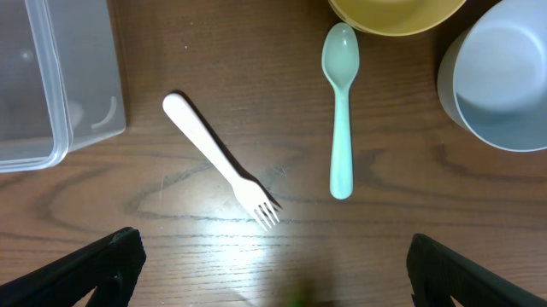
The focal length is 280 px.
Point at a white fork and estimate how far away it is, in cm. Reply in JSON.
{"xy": [251, 196], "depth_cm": 27.7}
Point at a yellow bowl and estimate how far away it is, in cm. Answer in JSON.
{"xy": [382, 17], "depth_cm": 23.5}
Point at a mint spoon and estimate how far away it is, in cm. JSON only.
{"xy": [340, 48], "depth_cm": 24.2}
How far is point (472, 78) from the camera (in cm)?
24.9
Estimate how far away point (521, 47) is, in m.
0.243
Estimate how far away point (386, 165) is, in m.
0.270
